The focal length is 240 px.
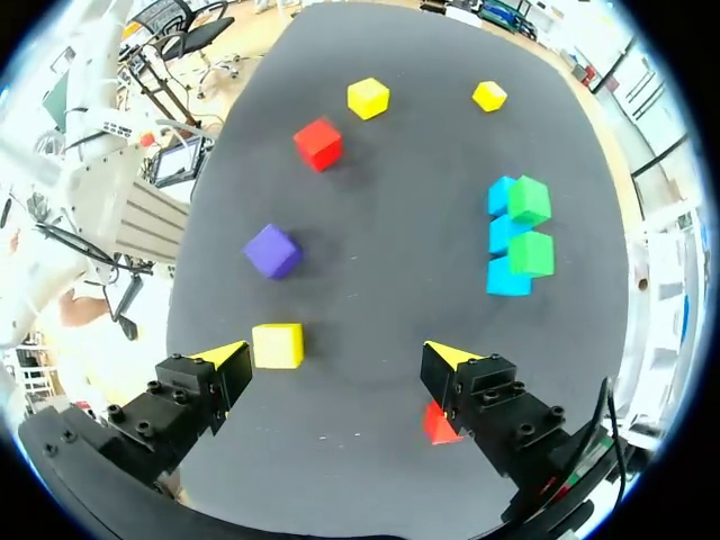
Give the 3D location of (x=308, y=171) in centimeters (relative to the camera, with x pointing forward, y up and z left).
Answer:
(20.7, 8.4, 3.3)

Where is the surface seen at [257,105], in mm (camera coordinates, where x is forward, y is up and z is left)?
(226, 188, 105)

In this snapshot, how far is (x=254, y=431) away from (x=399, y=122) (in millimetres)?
341

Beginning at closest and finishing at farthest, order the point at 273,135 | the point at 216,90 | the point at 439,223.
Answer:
the point at 439,223, the point at 273,135, the point at 216,90

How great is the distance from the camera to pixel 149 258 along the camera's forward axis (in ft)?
1.29

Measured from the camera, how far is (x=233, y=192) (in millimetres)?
207

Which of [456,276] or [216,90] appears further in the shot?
[216,90]

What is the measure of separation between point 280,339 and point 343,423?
98 mm

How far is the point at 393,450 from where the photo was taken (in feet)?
0.54

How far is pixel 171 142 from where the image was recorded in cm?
109.4

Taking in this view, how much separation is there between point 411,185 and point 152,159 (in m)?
1.14

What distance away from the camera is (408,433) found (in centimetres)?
16.7

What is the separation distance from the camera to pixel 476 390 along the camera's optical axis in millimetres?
61

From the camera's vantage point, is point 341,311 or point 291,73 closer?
point 341,311

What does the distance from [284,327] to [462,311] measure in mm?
145

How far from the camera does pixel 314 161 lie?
190 mm

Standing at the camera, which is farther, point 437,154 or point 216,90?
point 216,90

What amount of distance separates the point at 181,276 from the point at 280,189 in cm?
13.0

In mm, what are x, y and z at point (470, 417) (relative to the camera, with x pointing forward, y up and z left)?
(57, -50, -41)

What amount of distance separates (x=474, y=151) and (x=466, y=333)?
0.608ft

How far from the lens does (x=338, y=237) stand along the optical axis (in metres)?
0.20

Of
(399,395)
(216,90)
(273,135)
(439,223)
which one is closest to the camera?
(399,395)

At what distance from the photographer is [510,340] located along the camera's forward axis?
17.6cm
